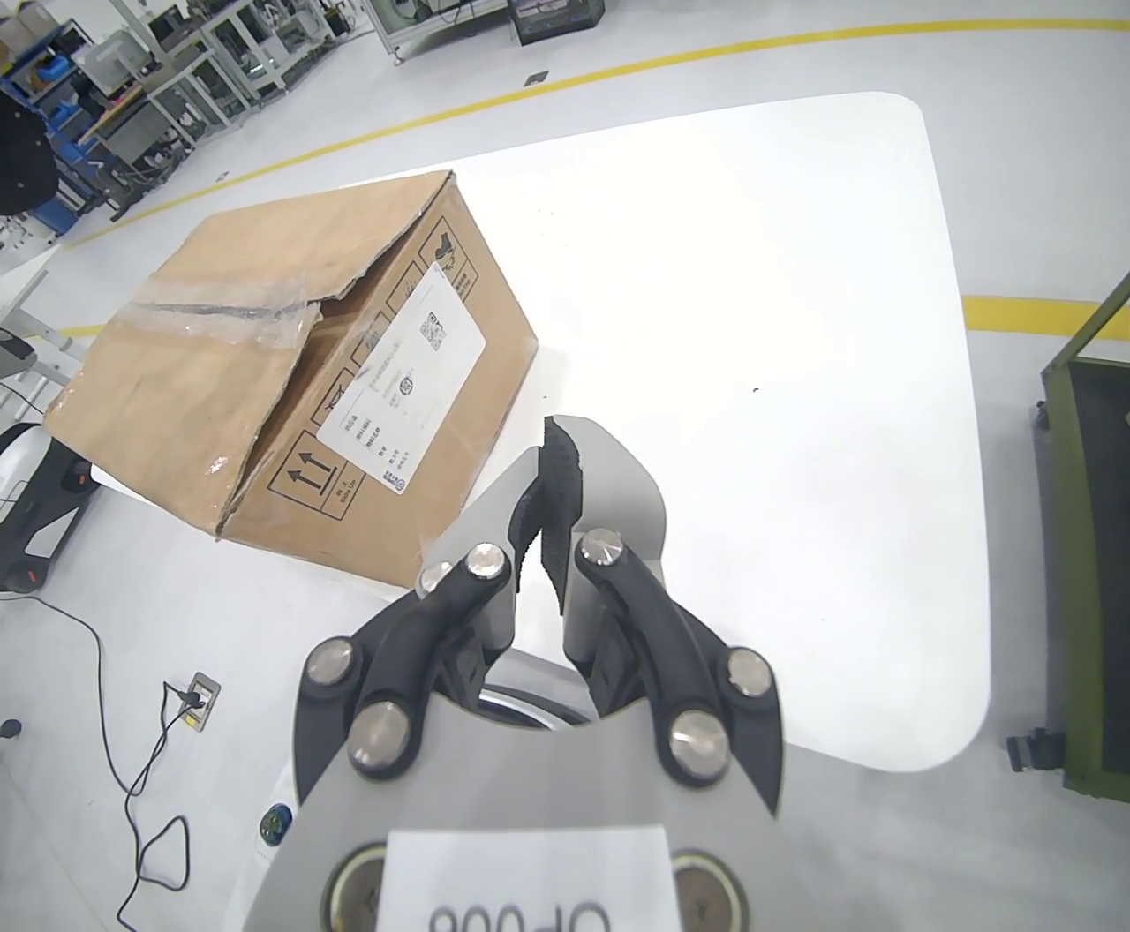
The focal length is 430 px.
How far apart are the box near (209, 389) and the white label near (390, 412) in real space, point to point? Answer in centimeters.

9.7

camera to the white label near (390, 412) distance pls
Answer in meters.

0.254

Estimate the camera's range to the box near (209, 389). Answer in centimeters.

23.0

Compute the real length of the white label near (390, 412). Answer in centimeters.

12.6

